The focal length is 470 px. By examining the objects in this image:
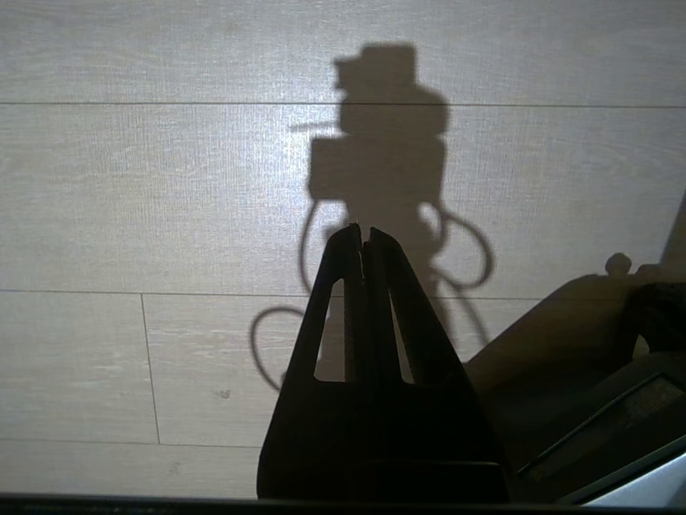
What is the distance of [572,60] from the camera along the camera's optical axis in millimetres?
439

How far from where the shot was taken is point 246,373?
0.532 metres

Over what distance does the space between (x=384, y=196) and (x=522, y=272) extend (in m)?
0.170

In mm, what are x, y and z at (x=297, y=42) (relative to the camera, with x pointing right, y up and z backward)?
(-42, 200, -429)

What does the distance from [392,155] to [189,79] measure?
20.9 cm

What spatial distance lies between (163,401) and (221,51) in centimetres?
39.7

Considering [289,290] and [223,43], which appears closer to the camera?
[223,43]

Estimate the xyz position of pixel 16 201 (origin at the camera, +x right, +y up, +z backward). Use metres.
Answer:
(-0.345, 0.059, -0.469)

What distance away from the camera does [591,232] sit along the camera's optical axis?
48.8cm

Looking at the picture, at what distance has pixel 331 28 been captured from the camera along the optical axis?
427 mm

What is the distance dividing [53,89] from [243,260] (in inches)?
9.78

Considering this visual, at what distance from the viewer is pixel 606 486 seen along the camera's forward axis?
0.287 m

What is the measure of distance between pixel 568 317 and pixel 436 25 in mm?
333

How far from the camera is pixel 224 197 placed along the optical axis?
1.543 feet

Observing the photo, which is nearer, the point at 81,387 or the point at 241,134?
the point at 241,134

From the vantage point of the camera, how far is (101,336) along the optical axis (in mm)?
516

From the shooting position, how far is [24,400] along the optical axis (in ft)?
1.779

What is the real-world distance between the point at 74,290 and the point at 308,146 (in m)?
0.305

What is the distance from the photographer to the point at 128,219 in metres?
0.476

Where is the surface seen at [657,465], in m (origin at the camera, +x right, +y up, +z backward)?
(0.183, -0.121, -0.274)

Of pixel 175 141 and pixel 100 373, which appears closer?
pixel 175 141
